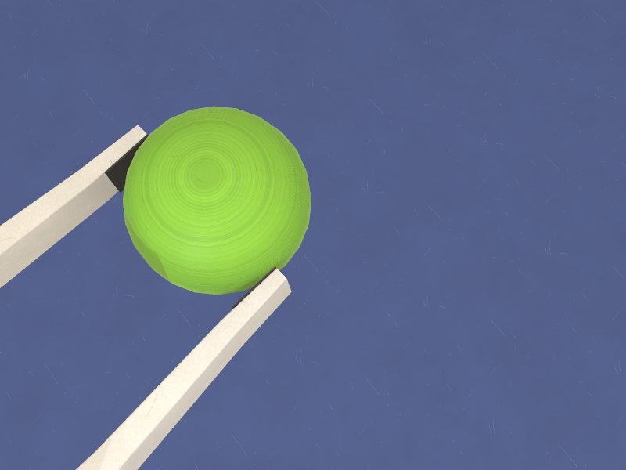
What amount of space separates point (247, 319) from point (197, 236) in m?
0.033

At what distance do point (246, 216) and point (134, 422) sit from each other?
0.076 metres

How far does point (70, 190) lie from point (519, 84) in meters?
1.086

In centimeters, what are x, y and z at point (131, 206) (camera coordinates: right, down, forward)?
(-5.9, -0.9, 36.9)

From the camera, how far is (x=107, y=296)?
4.218 feet

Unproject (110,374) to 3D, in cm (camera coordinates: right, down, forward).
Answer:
(-22.5, 15.4, 124.8)

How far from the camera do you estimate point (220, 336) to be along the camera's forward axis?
36.8cm

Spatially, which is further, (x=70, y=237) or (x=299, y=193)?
(x=70, y=237)

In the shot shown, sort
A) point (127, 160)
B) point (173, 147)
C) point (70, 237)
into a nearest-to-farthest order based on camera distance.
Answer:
point (173, 147) → point (127, 160) → point (70, 237)

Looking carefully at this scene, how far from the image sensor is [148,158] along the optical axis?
0.367 meters

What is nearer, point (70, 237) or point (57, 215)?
point (57, 215)

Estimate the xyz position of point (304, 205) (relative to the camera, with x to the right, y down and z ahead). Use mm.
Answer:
(-3, -10, 376)

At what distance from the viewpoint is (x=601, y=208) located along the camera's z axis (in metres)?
1.331

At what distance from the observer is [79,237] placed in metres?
1.315

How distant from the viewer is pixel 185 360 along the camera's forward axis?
1.203 feet

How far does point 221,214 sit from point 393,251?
3.150 ft

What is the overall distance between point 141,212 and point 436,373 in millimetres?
919

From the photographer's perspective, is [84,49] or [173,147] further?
[84,49]

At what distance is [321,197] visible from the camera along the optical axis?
1.336m

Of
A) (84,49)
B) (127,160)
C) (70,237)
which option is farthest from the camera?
(84,49)

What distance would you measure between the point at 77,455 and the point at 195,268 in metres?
0.903

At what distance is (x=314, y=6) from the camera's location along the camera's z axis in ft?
4.747

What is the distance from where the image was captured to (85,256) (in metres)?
1.306
